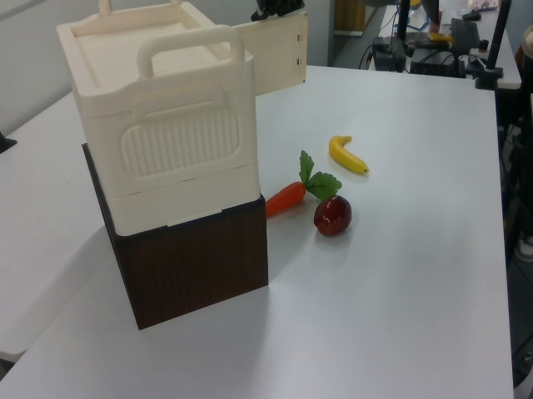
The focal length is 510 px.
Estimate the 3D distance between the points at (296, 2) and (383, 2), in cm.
24.9
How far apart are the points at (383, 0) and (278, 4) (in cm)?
25.0
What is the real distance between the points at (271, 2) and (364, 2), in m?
0.222
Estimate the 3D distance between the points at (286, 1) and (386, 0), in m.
0.244
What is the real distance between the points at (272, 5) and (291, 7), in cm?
5.4
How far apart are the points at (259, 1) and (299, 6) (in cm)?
9.0
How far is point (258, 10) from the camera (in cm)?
104.6
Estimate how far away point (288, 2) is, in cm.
102.0
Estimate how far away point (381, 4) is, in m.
0.858
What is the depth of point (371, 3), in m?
0.862
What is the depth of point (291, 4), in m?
1.051
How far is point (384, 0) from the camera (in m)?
0.845
